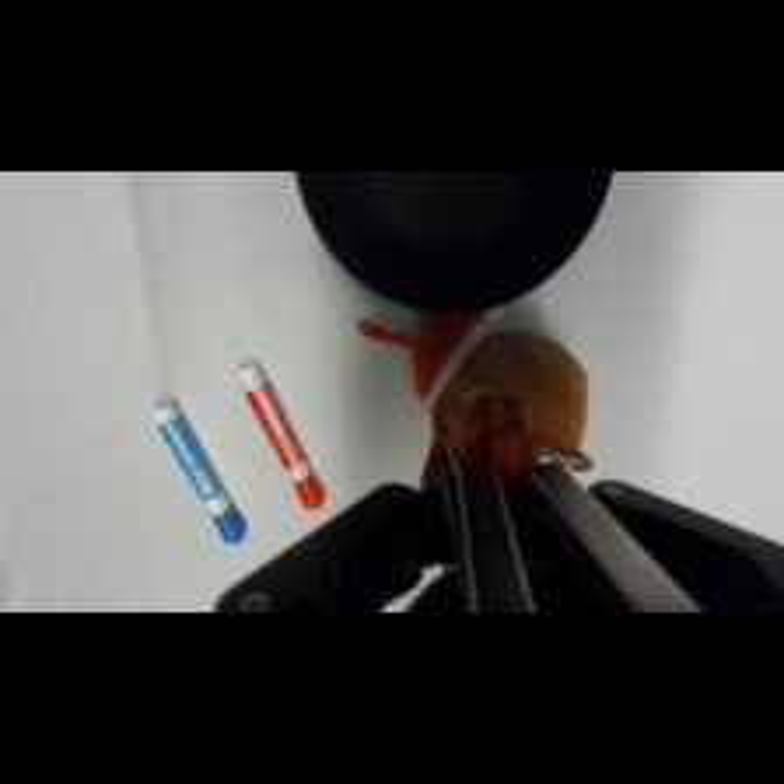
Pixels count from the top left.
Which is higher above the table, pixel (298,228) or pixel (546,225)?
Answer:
Pixel (546,225) is higher.
